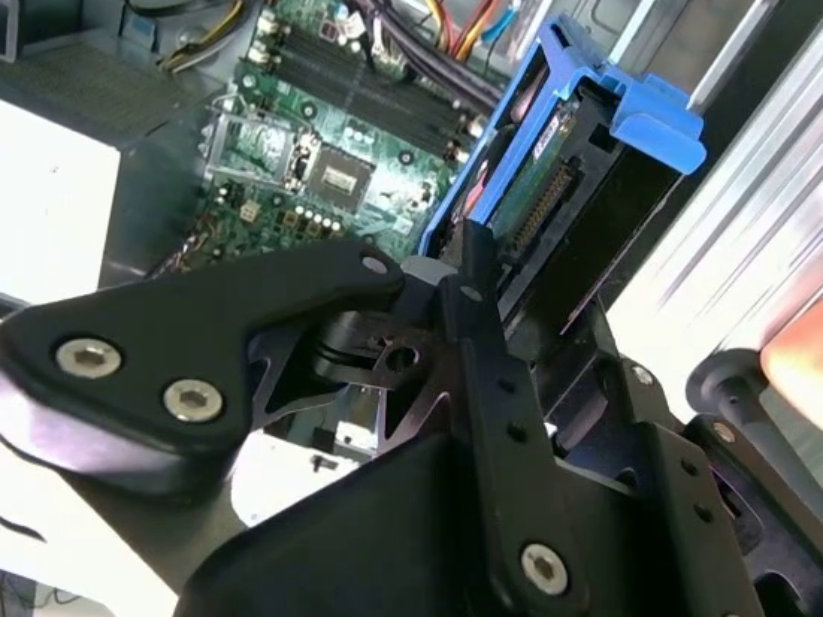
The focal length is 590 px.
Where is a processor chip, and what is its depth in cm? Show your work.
Location: (339, 180)
Endpoints: (314, 167), (364, 190)
Size in pixels = √((364 − 314)² + (190 − 167)²) = 55 px
Physical size ≈ 4.0 cm
Depth = focal length × physical size / size in pixels = 590 × 4.0 / 55 = 42.9 cm
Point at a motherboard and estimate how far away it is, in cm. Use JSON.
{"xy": [330, 144], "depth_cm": 42.7}
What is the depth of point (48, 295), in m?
0.33
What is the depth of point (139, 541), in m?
0.06
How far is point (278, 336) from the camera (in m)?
0.09
